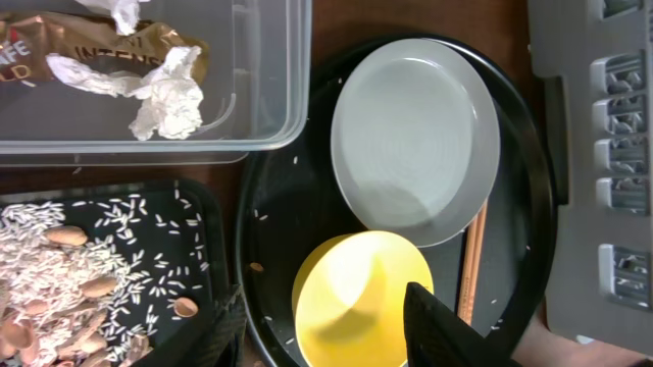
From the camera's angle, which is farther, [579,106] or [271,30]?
[579,106]

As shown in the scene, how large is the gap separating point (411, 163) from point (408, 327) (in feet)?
0.801

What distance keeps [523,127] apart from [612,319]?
0.224m

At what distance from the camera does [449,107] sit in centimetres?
33.3

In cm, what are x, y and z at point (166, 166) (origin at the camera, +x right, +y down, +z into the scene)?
(-11.4, -1.3, 23.5)

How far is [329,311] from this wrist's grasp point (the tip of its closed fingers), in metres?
0.205

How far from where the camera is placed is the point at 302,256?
279mm

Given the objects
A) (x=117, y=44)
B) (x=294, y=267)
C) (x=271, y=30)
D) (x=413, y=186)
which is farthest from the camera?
(x=413, y=186)

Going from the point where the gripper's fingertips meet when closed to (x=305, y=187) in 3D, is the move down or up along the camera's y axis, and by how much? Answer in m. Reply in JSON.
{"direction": "up", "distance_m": 0.031}

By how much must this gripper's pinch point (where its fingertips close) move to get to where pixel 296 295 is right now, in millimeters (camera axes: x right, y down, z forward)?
(-23, 53, 163)

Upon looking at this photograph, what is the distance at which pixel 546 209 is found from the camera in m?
0.381

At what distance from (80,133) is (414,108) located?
0.879 feet

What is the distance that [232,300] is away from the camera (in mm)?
82

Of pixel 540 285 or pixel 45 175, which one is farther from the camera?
pixel 540 285

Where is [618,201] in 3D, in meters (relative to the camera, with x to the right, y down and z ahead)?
(0.296, 0.017, 0.333)

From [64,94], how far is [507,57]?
0.413m

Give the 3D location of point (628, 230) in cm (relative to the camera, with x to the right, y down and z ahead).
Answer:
(29.9, 4.6, 32.6)

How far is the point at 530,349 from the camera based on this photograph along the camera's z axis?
0.404 m

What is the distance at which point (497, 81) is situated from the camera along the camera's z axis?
1.124ft

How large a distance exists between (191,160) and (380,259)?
0.179 meters

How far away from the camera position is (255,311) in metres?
0.260

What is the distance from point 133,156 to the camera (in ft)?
0.741

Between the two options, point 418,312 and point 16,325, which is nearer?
point 418,312

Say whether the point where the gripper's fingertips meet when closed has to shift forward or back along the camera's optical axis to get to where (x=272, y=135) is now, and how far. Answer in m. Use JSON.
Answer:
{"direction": "forward", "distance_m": 0.074}

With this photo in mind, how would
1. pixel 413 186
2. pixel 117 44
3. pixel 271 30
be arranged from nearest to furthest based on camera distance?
pixel 117 44 < pixel 271 30 < pixel 413 186

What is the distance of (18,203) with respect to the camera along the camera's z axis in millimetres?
203

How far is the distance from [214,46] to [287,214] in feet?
0.456
